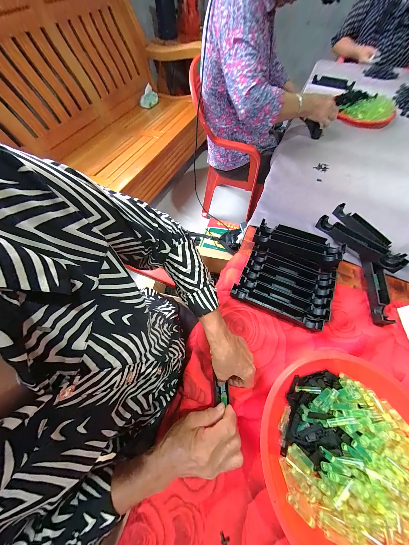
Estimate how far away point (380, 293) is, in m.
0.37
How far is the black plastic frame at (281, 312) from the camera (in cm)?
37.6
